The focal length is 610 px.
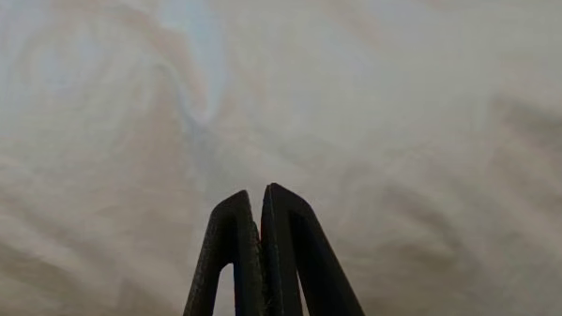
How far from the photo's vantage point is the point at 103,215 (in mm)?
402

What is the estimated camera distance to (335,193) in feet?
1.28

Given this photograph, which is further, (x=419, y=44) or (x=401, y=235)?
(x=419, y=44)

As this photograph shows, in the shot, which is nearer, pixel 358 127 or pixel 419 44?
pixel 358 127

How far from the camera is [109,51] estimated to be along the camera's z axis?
43.6cm

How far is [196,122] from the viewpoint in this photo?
0.41 meters

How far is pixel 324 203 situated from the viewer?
1.284 ft

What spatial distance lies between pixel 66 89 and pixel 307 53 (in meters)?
0.17

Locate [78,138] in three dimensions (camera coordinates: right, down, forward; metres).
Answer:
(-0.137, -0.014, 0.408)

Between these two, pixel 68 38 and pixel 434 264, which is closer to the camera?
pixel 434 264

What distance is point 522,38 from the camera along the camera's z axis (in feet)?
1.42

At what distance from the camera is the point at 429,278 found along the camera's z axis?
0.41 m

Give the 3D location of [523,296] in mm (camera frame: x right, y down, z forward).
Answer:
(152, 89, 404)

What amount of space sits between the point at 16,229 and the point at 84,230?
0.156 feet

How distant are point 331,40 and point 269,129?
0.266 feet

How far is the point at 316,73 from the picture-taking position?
1.380 feet

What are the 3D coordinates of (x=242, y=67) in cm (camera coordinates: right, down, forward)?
(-2.7, -6.0, 42.7)

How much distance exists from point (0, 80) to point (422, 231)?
303mm

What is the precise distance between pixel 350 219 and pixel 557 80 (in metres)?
0.15

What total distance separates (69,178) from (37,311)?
10.7 centimetres

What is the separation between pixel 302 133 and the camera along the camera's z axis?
401mm
